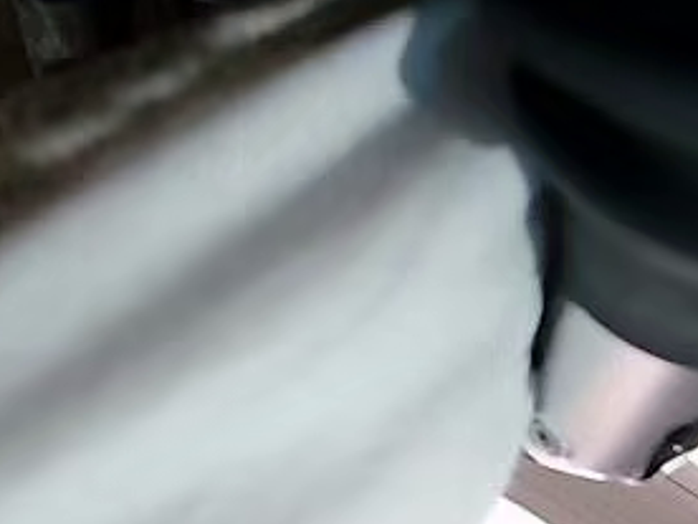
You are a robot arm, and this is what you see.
Find the distance between pixel (421, 249) and the camera. Report lengths in m. No need to be exact. -> Roughly 0.09 m
How far are pixel (249, 8) and pixel (195, 231) from each other? Report lengths in m. No need to be exact. -> Roughly 0.02 m
How long would a straight line from pixel (355, 94) to pixel (238, 332) be? Report lengths in m. No need to be exact. -> Roughly 0.03 m
Quick one: depth of pixel (249, 8)? Report lengths in m. No need to be exact. -> Roughly 0.08 m
What's the camera depth reading for pixel (87, 494)? Report lengths in m. No need to be exact. -> Roughly 0.08 m
Along the viewing direction, how far away is pixel (360, 105)? Report lengths in m. No need to be exact. -> Roughly 0.08 m
